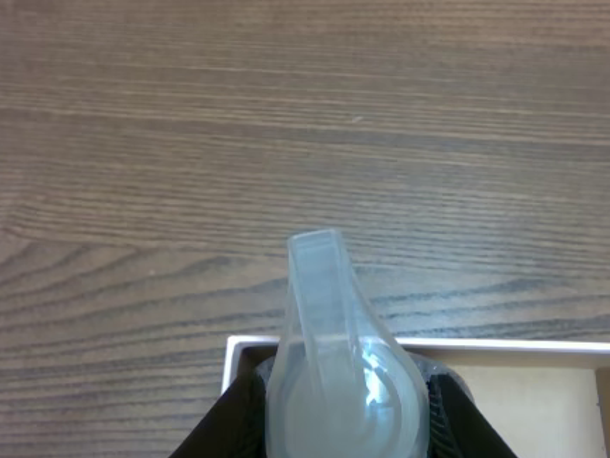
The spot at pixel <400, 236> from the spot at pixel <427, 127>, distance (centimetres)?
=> 7.9
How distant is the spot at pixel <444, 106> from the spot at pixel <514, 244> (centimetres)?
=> 10.5
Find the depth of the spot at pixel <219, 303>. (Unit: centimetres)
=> 26.9
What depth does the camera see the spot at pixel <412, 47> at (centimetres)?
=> 32.2
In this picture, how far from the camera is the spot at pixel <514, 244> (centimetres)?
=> 26.7
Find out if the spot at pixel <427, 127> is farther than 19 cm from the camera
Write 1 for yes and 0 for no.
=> 1
